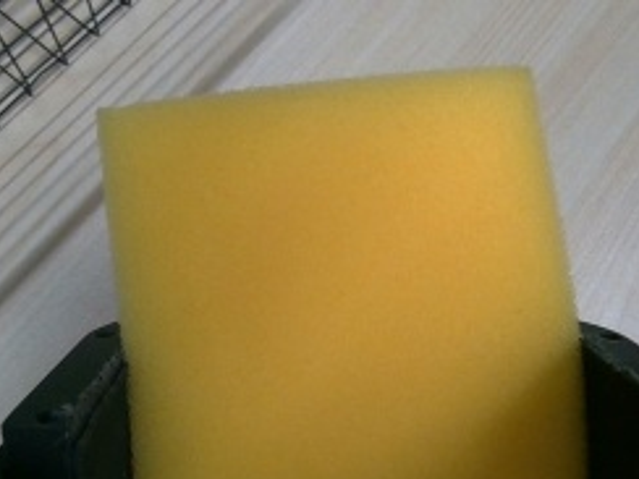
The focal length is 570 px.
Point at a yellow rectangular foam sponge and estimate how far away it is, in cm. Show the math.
Pixel: (339, 354)
Endpoints: (132, 390), (577, 344)
Size in the image = sqrt((577 - 132)^2 + (390 - 344)^2) = 447 px
Actual size: about 6.3 cm
Distance from the camera = focal length * actual size / size in the image = 570 * 6.3 / 447 = 8.0 cm
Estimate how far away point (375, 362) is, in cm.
7.5
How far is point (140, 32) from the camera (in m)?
0.172
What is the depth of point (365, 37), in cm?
17.9
